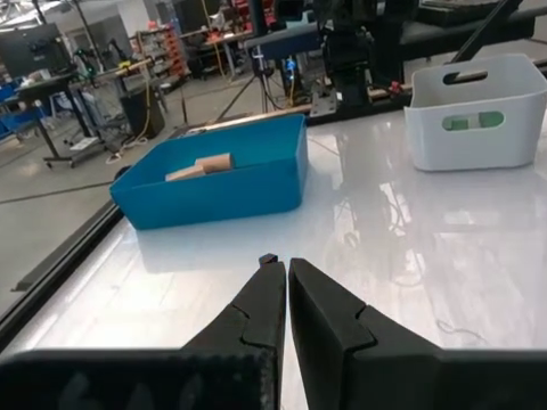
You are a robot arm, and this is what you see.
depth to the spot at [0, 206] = 282.4 centimetres
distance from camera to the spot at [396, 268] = 35.7 centimetres
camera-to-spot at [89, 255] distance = 50.7 centimetres
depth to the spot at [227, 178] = 45.3 centimetres
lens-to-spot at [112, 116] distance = 388.0 centimetres
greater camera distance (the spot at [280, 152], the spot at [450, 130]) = the spot at [280, 152]
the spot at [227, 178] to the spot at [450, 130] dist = 26.7 centimetres
